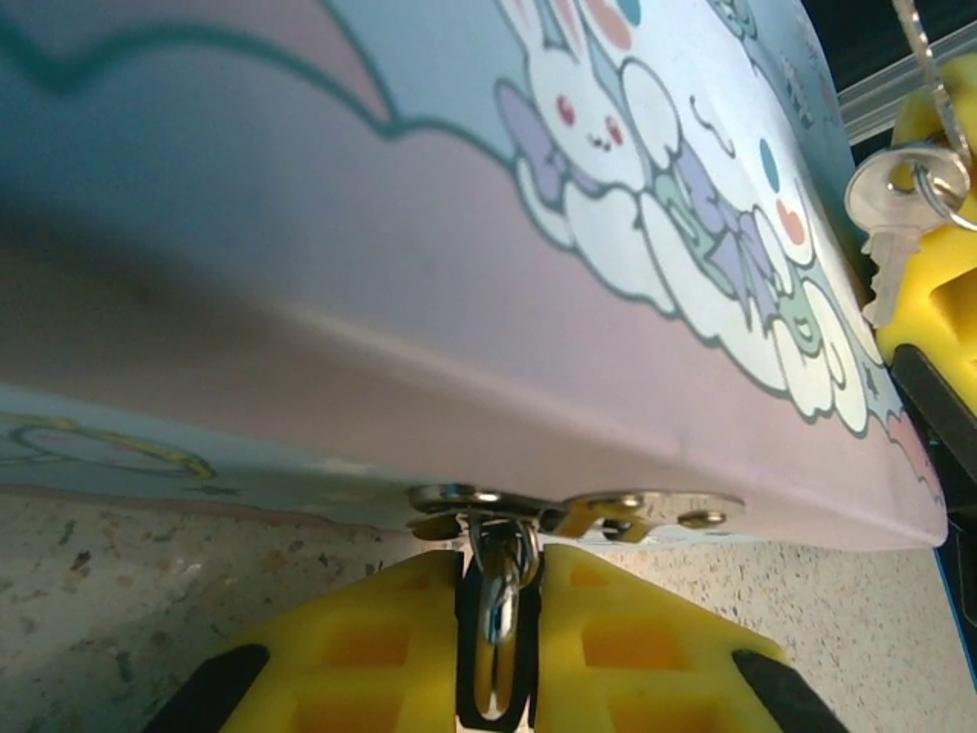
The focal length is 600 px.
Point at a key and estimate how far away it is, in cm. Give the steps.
Position in the image: (893, 214)
Edge pixels: (846, 198), (920, 242)
Apparent size = √((920 - 846)² + (242 - 198)²) = 86 px
True size ≈ 1.2 cm
Depth = focal length × true size / apparent size = 600 × 1.2 / 86 = 8.4 cm
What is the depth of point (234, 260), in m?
0.03
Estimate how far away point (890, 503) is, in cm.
7.5
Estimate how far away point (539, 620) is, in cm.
7.0
